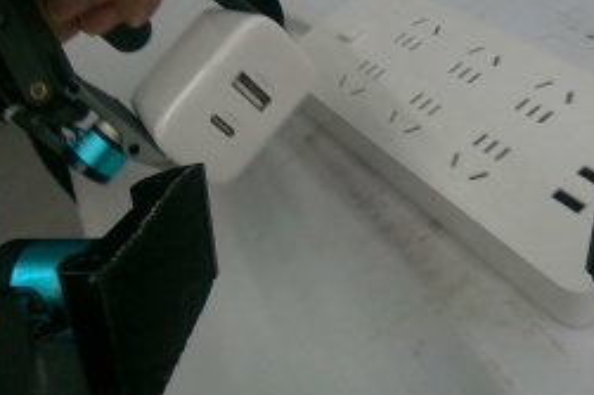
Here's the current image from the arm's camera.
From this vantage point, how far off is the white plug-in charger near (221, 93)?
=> ~16 cm.
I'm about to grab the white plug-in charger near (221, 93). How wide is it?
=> ~5 cm.
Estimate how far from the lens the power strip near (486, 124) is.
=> ~22 cm.
